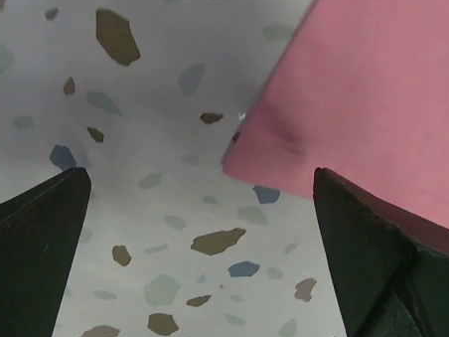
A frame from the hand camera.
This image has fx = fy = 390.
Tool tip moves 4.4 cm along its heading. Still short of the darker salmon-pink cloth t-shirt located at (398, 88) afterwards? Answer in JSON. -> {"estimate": false}
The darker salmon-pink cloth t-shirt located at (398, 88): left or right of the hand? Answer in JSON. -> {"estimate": "right"}
